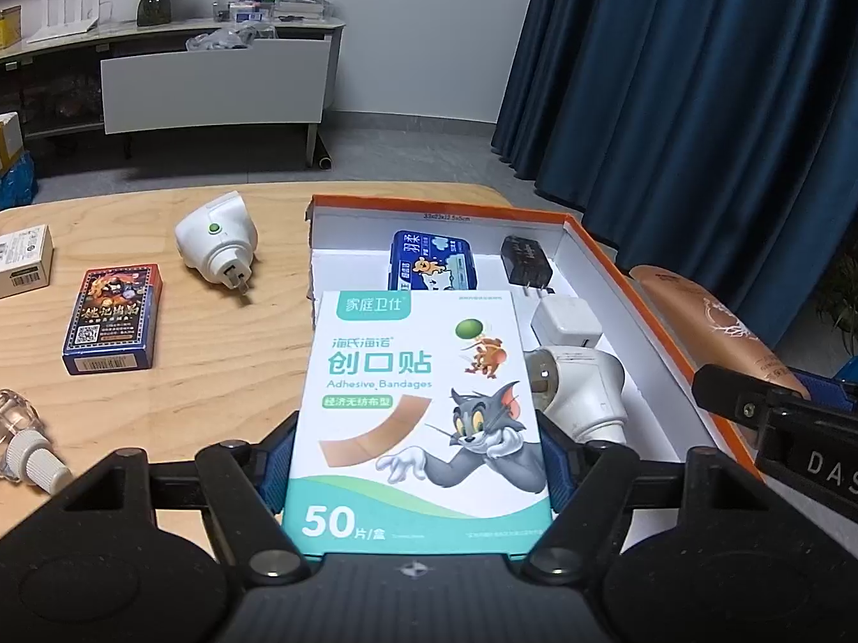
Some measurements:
[request] Toward the blue tin at 432,259: must the dark card pack shift left or right in the frame?
[reply] Right
[request] In this photo, with respect to the white charger at 566,319, does the dark card pack appear left or right?
[reply] Left
[request] which way does the black charger at 525,259 need to move to get to the dark card pack? left or right?
[reply] Left
[request] width of the black charger at 525,259 more than 2.3 cm? (Y/N)
[reply] Y
[request] Would a robot that picked up the dark card pack and carried it to the black charger at 525,259 need to move it farther from the camera or closer to the camera?
[reply] Farther
